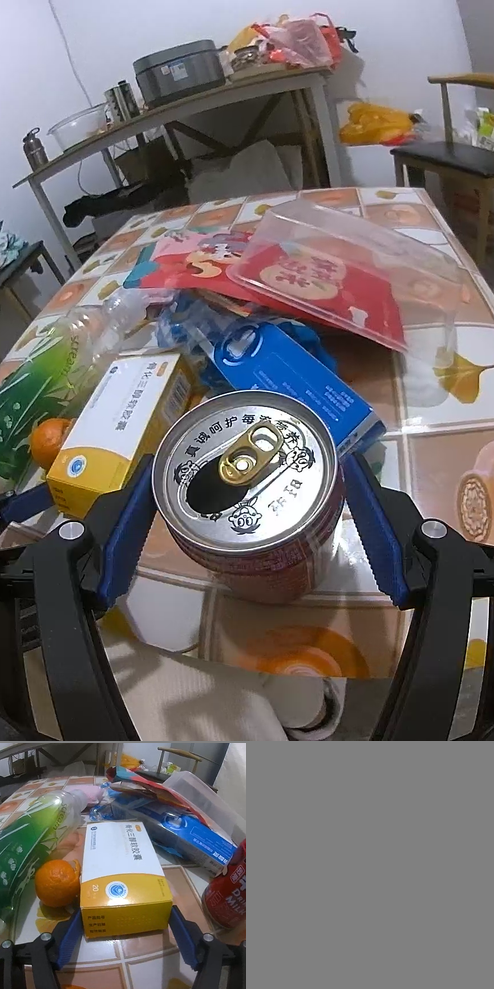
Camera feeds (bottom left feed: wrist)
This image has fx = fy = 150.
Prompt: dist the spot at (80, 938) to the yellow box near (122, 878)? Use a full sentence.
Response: The yellow box near (122, 878) lies at a distance from the spot at (80, 938) of about 2.5in.

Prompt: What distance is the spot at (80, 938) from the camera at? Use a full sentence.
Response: Looking through the camera, the spot at (80, 938) is about 4.2in away.

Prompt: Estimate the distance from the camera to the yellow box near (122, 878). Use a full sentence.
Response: Relative to the camera, the yellow box near (122, 878) sits at a depth of 4.6in.

